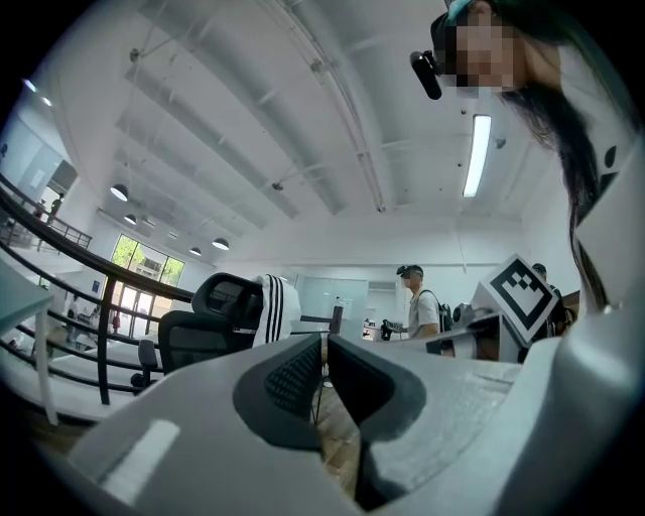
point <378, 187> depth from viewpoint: 2.68 metres.
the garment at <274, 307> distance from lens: 0.48 metres.
